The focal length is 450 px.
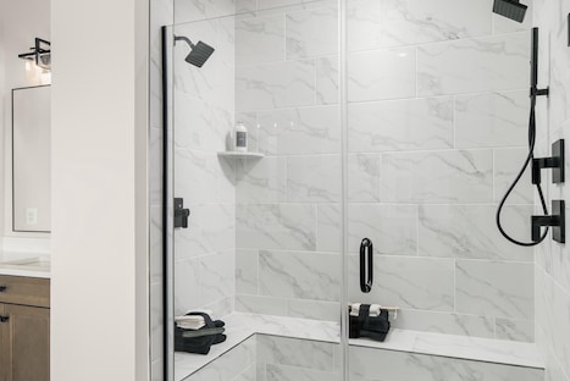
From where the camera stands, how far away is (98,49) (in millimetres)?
1666

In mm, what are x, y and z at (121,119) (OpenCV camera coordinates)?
(-580, -252, 1621)

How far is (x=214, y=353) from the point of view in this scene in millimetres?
1706

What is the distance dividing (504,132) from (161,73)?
4.05 feet

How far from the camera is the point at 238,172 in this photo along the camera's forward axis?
66.2 inches

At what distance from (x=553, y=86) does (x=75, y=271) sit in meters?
1.77

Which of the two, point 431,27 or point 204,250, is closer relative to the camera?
point 431,27

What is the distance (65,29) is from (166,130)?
0.52 meters

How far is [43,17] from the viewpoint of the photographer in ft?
10.5

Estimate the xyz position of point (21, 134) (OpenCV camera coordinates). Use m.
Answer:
(-1.85, -0.39, 3.22)

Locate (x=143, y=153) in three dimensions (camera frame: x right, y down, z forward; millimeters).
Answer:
(-509, -133, 1640)

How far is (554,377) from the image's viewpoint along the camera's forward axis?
4.47 ft

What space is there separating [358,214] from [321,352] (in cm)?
50

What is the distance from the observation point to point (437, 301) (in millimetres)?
1508

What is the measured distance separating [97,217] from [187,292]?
0.43 meters

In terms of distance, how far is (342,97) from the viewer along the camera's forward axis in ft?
5.12

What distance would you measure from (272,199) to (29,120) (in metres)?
2.39

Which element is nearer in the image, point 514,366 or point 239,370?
point 514,366

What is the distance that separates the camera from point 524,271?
4.63 feet

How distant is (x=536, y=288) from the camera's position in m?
1.40
